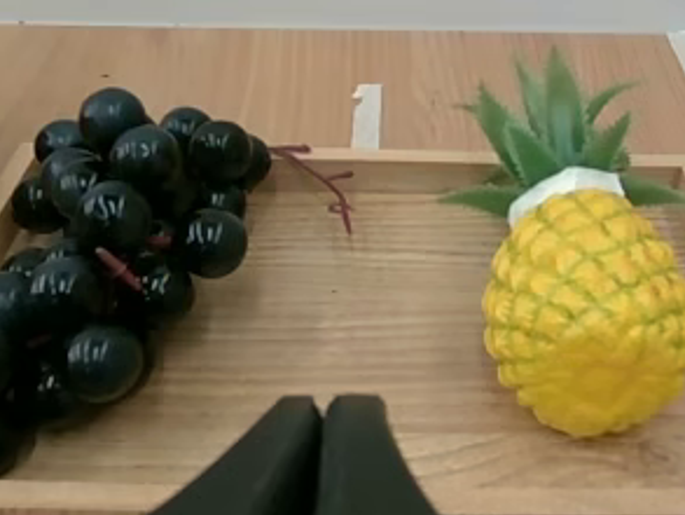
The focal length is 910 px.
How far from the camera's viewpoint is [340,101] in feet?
1.393

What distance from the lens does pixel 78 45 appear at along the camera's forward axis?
473mm

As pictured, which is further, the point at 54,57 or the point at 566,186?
the point at 54,57

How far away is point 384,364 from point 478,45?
0.775 feet

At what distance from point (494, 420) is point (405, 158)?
11.7 centimetres

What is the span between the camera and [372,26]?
18.93 inches

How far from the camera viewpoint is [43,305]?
9.82 inches

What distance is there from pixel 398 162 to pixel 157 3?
206mm

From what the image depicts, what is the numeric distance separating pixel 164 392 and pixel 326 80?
0.207 metres

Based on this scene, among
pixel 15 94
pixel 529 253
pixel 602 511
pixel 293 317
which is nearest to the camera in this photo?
pixel 602 511

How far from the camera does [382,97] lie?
1.396 feet

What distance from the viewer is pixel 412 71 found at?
44.5cm

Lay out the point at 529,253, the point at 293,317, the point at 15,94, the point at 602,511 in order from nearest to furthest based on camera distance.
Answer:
1. the point at 602,511
2. the point at 529,253
3. the point at 293,317
4. the point at 15,94

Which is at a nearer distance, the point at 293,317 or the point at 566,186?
the point at 566,186

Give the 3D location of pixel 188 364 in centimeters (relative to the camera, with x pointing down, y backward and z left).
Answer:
(3.2, -28.9, 4.7)

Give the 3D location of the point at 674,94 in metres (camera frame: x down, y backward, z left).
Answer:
(-0.078, -0.421, -0.160)

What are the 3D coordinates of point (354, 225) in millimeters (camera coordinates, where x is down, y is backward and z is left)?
(-12, -338, -5)

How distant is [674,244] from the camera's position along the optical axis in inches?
12.85

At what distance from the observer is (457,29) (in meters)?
0.478

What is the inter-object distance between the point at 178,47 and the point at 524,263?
27.6 cm

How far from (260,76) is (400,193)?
0.129 metres

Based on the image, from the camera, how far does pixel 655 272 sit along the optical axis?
0.774 ft
